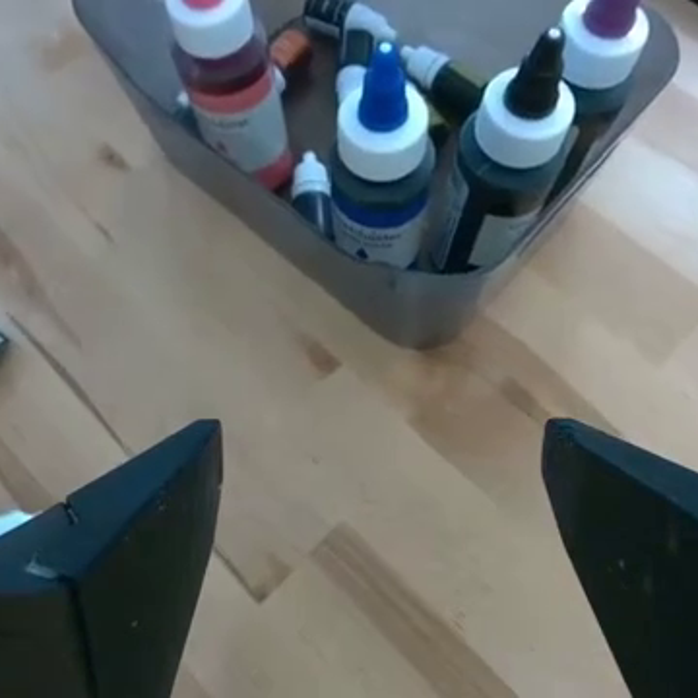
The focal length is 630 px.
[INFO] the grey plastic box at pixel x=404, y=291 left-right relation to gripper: right
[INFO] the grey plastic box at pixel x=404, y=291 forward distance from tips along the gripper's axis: 11.0 cm
